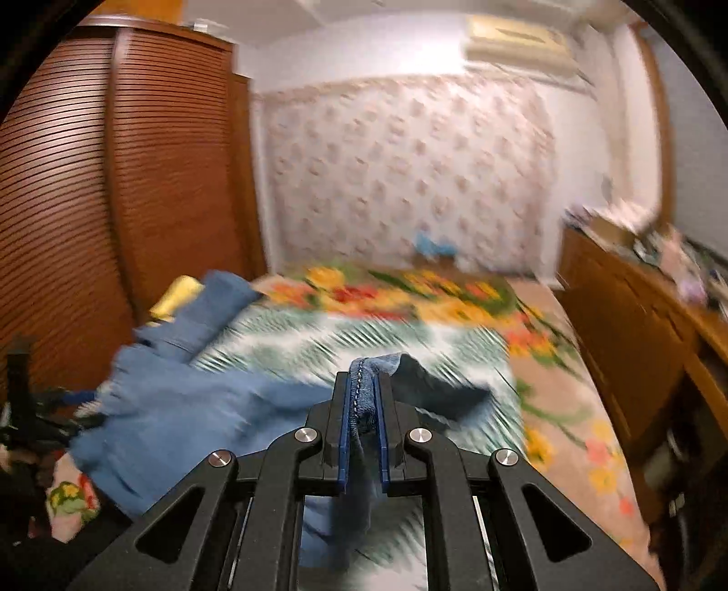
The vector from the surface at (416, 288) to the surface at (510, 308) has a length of 1.6 feet.
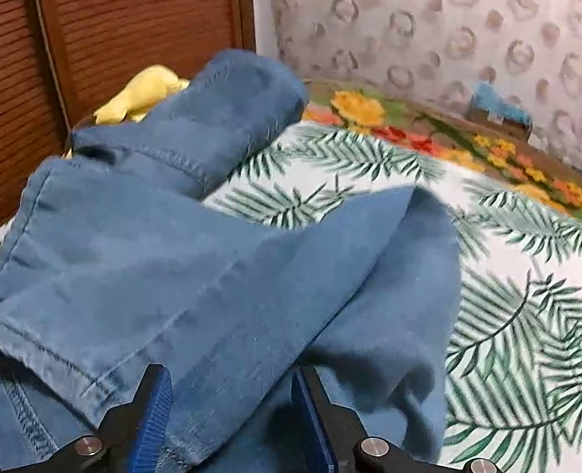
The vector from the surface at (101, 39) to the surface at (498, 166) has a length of 4.3 feet.
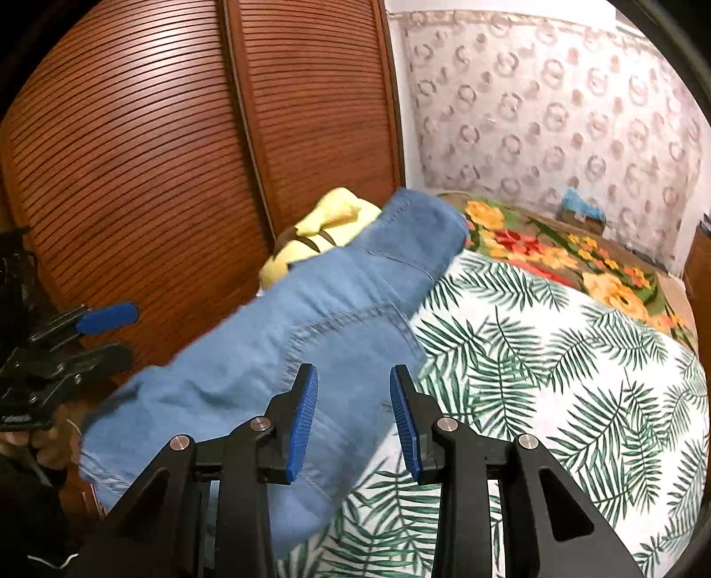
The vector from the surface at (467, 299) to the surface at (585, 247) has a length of 3.7 feet.
